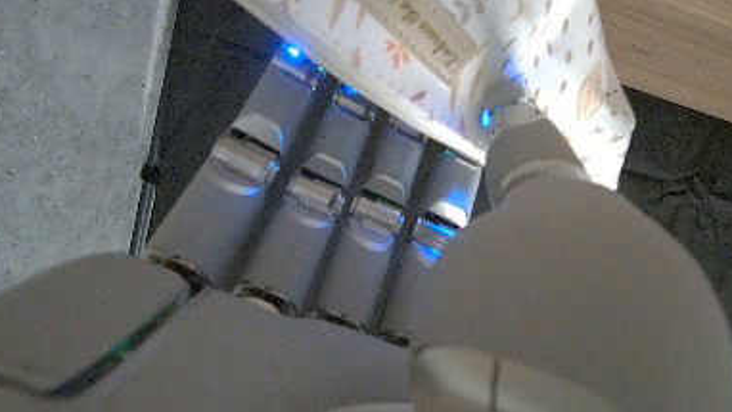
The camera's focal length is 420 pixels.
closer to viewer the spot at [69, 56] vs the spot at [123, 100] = the spot at [69, 56]
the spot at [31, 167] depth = 530 mm
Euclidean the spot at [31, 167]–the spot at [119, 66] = 163 mm
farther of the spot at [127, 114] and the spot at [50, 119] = the spot at [127, 114]
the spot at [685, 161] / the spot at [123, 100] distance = 782 mm
